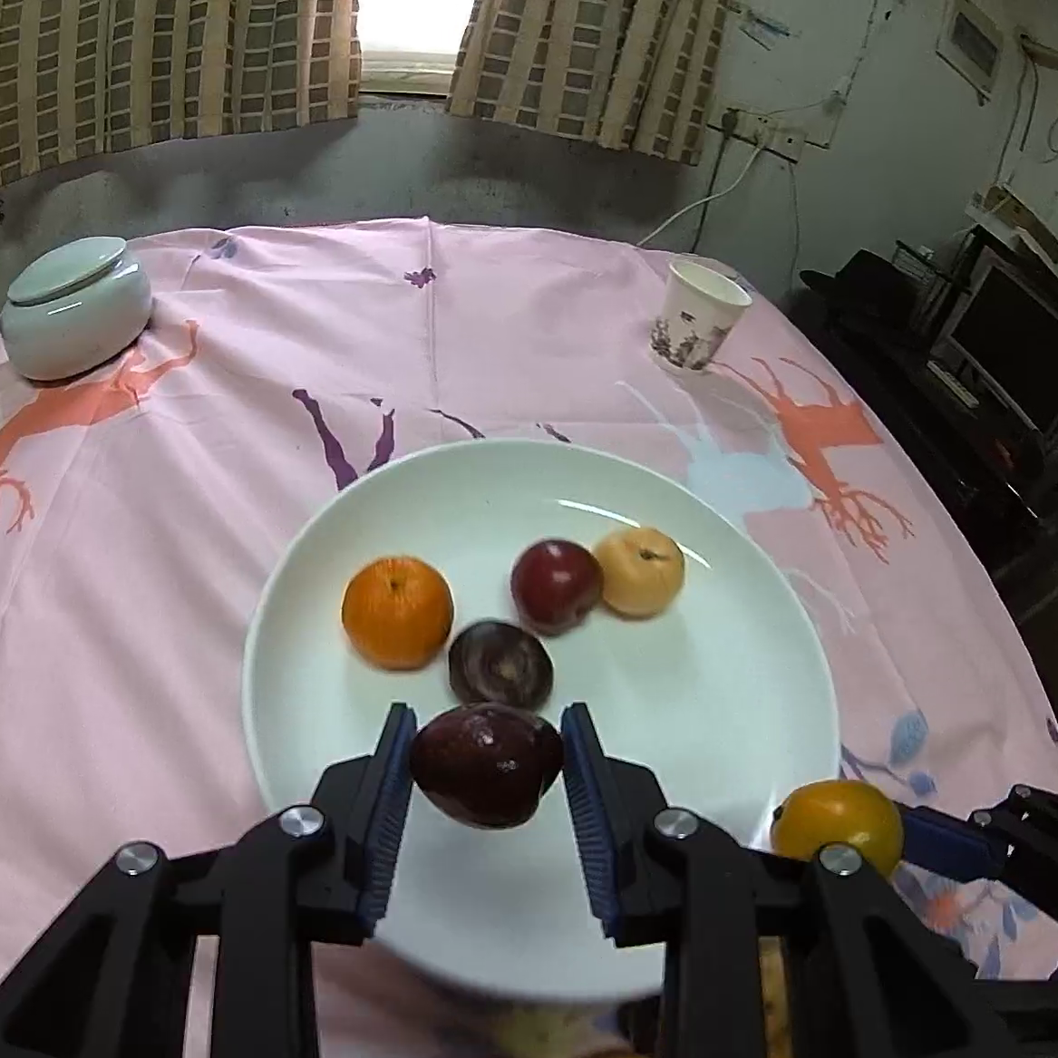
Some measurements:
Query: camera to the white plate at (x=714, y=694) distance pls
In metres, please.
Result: 0.245 m.
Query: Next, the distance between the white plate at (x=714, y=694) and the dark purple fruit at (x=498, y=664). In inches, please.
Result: 4.3 in.
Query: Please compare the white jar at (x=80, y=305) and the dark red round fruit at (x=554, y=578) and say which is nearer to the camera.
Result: The dark red round fruit.
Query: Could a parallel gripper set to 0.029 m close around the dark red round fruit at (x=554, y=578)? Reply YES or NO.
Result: NO.
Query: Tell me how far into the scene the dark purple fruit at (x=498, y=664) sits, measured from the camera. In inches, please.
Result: 8.4 in.
